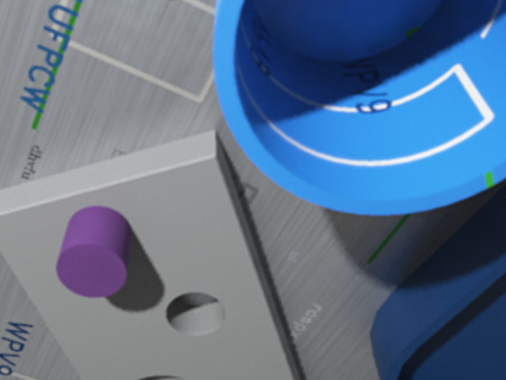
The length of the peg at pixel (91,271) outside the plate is 0.9 inches.
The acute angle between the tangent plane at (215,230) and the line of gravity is 90°.
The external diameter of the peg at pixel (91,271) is 0.9 inches.
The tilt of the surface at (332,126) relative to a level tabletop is 86°.
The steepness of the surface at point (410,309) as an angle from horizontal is 90°.
